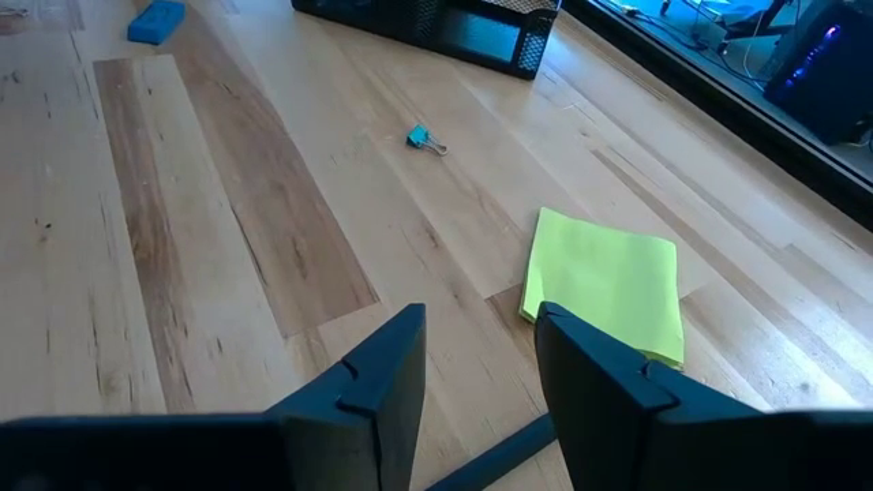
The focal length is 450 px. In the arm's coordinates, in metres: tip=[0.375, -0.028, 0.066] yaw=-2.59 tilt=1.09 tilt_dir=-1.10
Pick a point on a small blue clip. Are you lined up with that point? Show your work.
Small blue clip: pixel (424, 137)
Spot straight below the gripper: (444, 432)
Error right in the picture ≈ -0.014 m
Error up in the picture ≈ 0.173 m
Picture right, in the arm's axes = (cos(yaw), sin(yaw)) = (cos(-2.59), sin(-2.59)) = (-0.852, -0.524)
Picture up, in the arm's axes = (-sin(yaw), cos(yaw)) = (0.524, -0.852)
Move = error right · picture right + error up · picture up = -0.014 · (-0.852, -0.524) + 0.173 · (0.524, -0.852) = (0.103, -0.140) m
Goal = tip + move = (0.375, -0.028) + (0.103, -0.140) = (0.478, -0.168) m
Distance to move = √(0.103² + (-0.140)²) = 0.174 m
Lined up (within 0.02 m)? 0.174 ≥ 0.02, so no
